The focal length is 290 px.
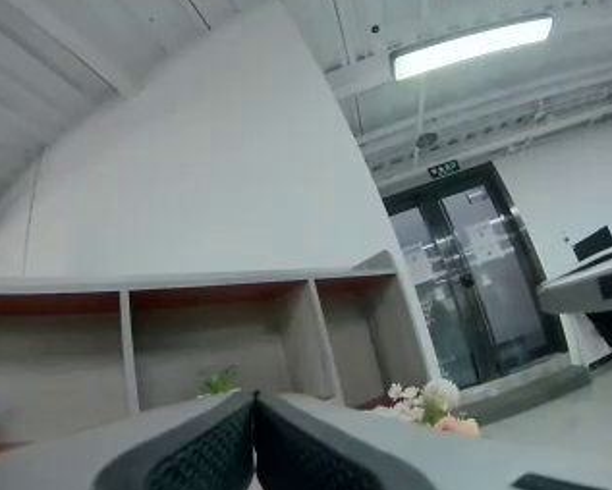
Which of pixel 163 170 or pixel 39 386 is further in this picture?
pixel 163 170

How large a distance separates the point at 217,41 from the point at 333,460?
1.765 m

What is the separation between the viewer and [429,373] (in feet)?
1.949

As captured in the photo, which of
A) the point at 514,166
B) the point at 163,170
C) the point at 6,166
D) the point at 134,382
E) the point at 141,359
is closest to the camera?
the point at 134,382

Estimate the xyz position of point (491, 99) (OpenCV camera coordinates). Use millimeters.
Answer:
(1752, -1326, 2417)

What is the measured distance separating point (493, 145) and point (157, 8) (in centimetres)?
351.6

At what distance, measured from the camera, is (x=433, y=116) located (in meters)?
2.443

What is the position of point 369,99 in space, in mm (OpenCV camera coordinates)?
(538, -1163, 2241)

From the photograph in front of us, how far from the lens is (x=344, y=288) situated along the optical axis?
671 mm

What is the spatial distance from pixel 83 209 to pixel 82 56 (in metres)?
0.819

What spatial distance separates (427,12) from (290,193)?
1.727 metres

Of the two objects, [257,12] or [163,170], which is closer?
[163,170]

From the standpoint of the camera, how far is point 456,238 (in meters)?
3.335

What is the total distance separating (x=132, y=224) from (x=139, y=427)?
1235 mm

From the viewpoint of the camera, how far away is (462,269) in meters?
3.234

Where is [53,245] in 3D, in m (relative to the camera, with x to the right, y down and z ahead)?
(-1.376, -0.002, 1.231)

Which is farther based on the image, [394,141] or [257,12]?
[394,141]

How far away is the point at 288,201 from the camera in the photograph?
92.2 centimetres

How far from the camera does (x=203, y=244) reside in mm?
959

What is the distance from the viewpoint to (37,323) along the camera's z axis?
335 mm

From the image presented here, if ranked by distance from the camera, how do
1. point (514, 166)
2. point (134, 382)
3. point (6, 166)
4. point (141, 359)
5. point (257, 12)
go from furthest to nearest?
point (514, 166)
point (6, 166)
point (257, 12)
point (141, 359)
point (134, 382)

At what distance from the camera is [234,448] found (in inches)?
3.42

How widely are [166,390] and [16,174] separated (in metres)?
2.637
